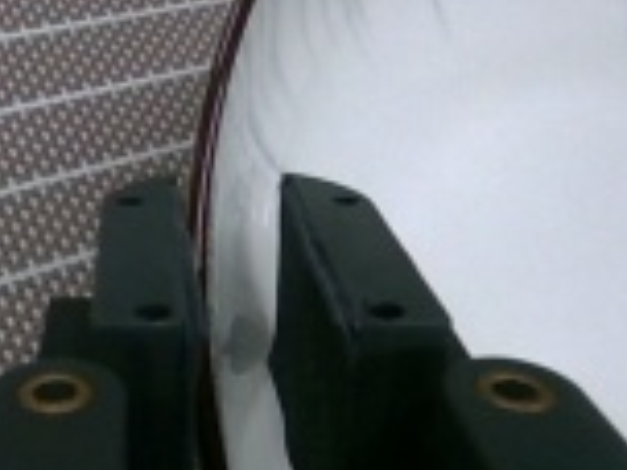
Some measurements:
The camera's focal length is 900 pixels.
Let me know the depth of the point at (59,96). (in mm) 139
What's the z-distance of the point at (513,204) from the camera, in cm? 16.5
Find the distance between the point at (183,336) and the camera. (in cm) 7.4
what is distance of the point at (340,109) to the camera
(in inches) 5.5
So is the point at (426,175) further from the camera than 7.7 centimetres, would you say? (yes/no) Yes
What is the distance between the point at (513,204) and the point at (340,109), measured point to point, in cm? 4.1
